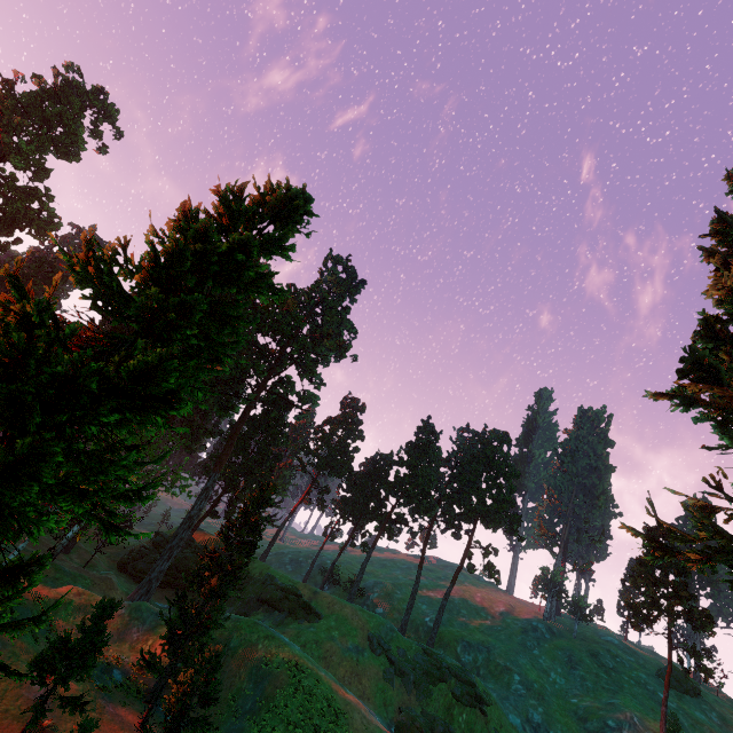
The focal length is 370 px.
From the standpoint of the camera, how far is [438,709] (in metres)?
39.5

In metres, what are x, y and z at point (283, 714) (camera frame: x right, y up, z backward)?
(-6.21, -26.01, -27.42)

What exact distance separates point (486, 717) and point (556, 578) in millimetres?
37249

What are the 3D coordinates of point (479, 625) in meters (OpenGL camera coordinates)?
(19.23, -44.22, -62.47)

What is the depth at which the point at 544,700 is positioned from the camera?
47.1 meters

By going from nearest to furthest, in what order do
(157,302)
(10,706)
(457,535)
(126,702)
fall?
(157,302), (10,706), (126,702), (457,535)

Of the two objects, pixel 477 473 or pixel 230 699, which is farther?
pixel 477 473

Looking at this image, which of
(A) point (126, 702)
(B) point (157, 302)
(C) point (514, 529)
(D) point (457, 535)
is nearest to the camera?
(B) point (157, 302)

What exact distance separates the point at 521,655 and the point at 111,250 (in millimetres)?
72010

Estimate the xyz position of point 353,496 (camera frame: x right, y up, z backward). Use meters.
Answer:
(-2.38, -23.52, -66.31)

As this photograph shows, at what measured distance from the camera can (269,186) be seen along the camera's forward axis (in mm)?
14828

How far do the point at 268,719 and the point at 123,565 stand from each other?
3169 centimetres

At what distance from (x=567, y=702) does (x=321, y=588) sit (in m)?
35.8

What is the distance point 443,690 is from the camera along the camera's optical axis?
41.0 m

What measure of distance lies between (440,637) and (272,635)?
35.2m

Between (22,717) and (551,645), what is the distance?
226 ft

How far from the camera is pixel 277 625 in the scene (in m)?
40.9

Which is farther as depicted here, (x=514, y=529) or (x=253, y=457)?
(x=514, y=529)

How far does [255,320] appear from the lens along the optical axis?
46.6 feet

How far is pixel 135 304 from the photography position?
448 inches

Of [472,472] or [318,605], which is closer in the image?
[318,605]

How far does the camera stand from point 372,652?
41.8 metres

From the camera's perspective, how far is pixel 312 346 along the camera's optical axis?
57969mm
